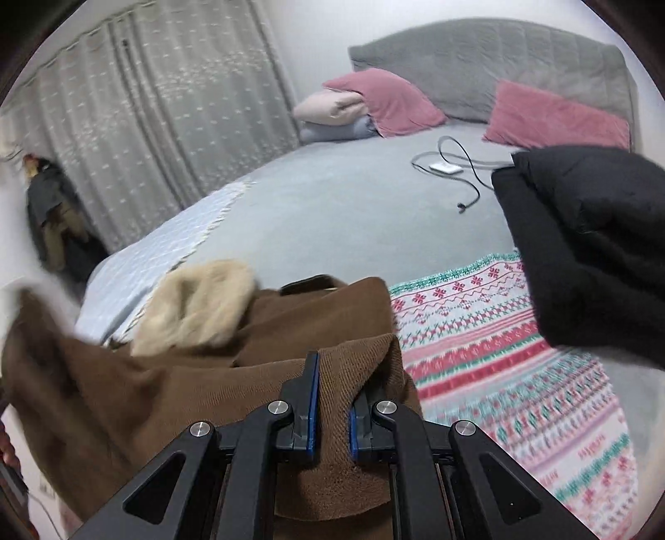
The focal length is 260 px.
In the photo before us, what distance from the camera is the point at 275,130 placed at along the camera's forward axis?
2.118 meters

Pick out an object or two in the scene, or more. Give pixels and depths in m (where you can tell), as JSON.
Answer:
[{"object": "brown coat", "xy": [174, 374]}, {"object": "folded black garment", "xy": [594, 245]}, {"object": "fur collar", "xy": [199, 307], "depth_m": 0.337}]

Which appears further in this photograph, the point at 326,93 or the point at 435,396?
the point at 326,93

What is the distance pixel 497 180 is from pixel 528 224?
0.717ft

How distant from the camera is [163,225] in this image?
3.570ft

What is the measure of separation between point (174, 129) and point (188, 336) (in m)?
2.186

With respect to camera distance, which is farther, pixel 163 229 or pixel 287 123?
pixel 287 123

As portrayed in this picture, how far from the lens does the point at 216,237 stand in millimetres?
684

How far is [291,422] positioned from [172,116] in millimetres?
2439

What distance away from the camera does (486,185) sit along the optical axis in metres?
0.522

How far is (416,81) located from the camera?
3.500 feet

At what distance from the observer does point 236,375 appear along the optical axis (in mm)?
171

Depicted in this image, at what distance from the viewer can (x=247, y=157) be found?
2.089 metres

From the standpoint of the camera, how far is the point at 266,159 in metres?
2.212

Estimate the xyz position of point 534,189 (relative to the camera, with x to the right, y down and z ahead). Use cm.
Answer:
(34.9, -17.1, 31.9)

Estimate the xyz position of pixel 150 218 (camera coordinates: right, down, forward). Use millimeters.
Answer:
(-1582, -601, 1751)

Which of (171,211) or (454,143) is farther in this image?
(171,211)

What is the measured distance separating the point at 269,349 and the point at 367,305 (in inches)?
4.61
